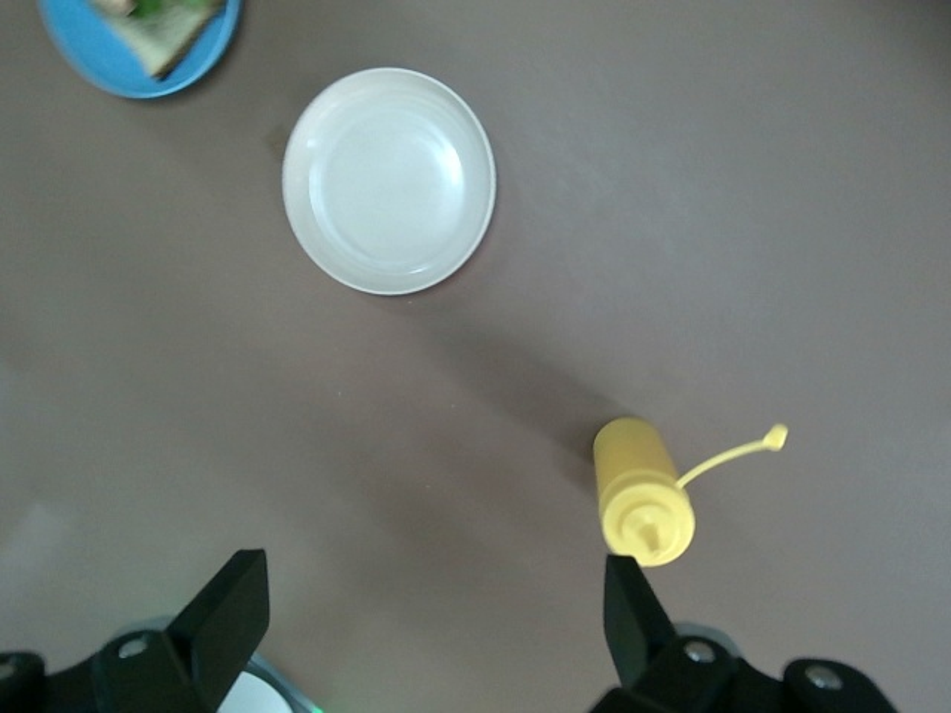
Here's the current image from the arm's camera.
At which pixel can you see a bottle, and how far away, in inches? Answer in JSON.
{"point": [642, 498], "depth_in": 15}
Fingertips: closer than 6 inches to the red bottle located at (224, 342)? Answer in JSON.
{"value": null}
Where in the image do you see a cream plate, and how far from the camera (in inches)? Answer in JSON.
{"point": [390, 180], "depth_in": 21}
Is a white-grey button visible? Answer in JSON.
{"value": false}
